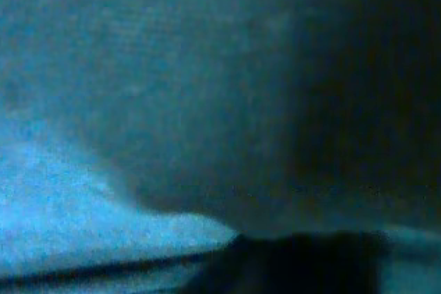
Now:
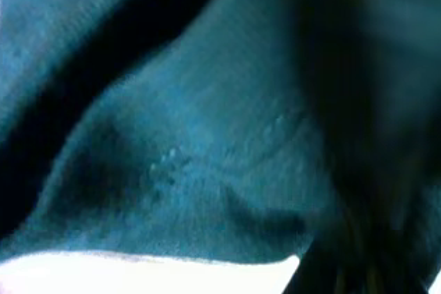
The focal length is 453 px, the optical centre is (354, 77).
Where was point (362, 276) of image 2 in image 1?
on the gripper
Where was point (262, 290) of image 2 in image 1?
out of view
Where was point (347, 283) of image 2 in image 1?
on the gripper
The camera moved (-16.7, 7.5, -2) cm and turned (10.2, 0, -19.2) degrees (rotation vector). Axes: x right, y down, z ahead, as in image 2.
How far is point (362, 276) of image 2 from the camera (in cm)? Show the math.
Same point in image 1: it moves with the camera, so can't triangulate
Depth by eye ≈ 6.8 cm
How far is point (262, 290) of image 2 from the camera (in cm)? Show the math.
Same point in image 1: out of view, so can't triangulate
Depth by eye ≈ 24.8 cm
